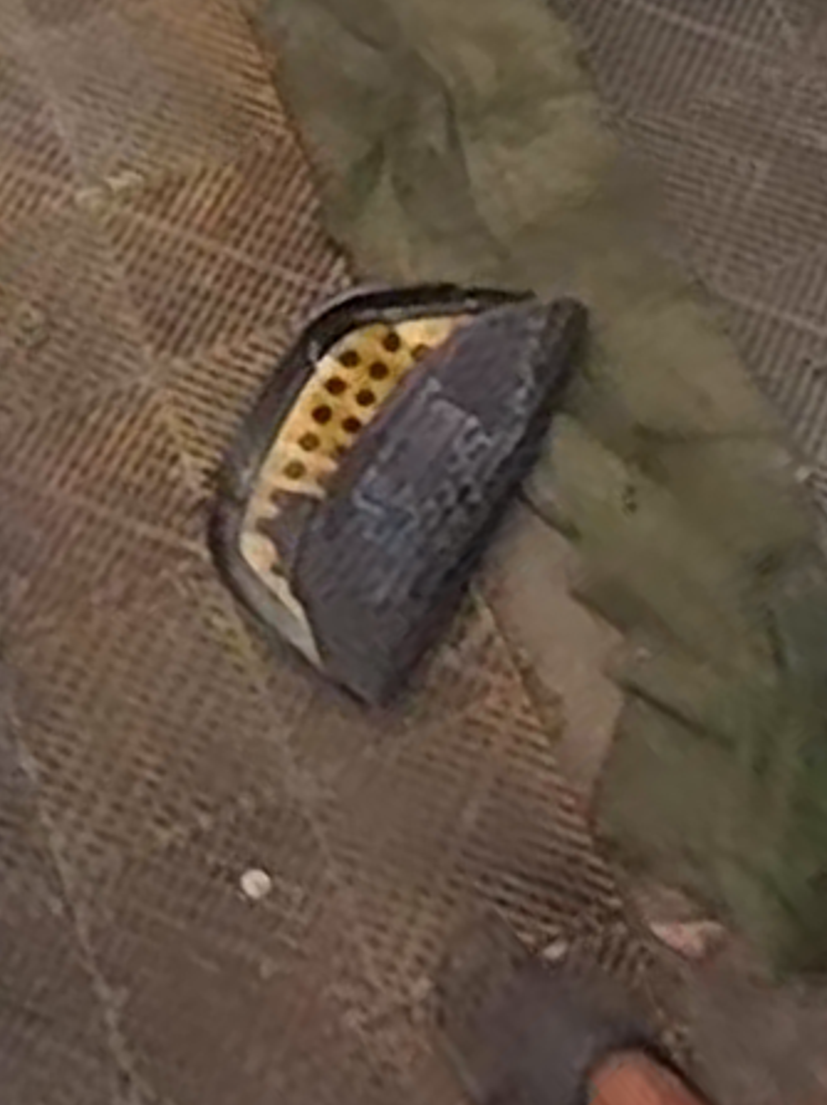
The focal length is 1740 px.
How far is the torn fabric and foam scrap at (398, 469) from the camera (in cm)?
154.1
